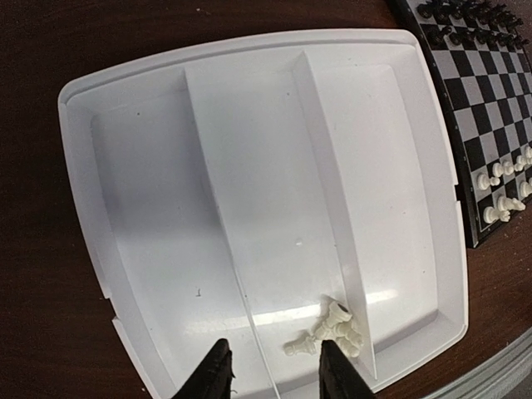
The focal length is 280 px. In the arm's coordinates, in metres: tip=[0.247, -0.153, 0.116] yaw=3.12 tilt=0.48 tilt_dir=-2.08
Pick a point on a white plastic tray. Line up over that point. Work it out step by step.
White plastic tray: at (261, 178)
Spot straight below the gripper: (241, 281)
Error right in the picture ≈ 0.014 m
Error up in the picture ≈ 0.073 m
Picture right, in the arm's axes = (cos(yaw), sin(yaw)) = (cos(3.12), sin(3.12)) = (-1.000, 0.022)
Picture up, in the arm's axes = (-sin(yaw), cos(yaw)) = (-0.022, -1.000)
Move = error right × picture right + error up × picture up = 0.014 × (-1.000, 0.022) + 0.073 × (-0.022, -1.000) = (-0.016, -0.073) m
New position = tip + move = (0.247, -0.153) + (-0.016, -0.073) = (0.231, -0.226) m
Length of the move = √((-0.016)² + (-0.073)²) = 0.075 m
Lined up before the move (within 0.02 m)? 0.075 ≥ 0.02, so no
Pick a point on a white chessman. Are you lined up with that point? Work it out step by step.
White chessman: at (492, 215)
Spot straight below the gripper: (241, 281)
Error right in the picture ≈ 0.249 m
Error up in the picture ≈ 0.045 m
Picture right, in the arm's axes = (cos(yaw), sin(yaw)) = (cos(3.12), sin(3.12)) = (-1.000, 0.022)
Picture up, in the arm's axes = (-sin(yaw), cos(yaw)) = (-0.022, -1.000)
Move = error right × picture right + error up × picture up = 0.249 × (-1.000, 0.022) + 0.045 × (-0.022, -1.000) = (-0.250, -0.040) m
New position = tip + move = (0.247, -0.153) + (-0.250, -0.040) = (-0.003, -0.193) m
Length of the move = √((-0.250)² + (-0.040)²) = 0.253 m
Lined up (within 0.02 m)? 0.253 ≥ 0.02, so no
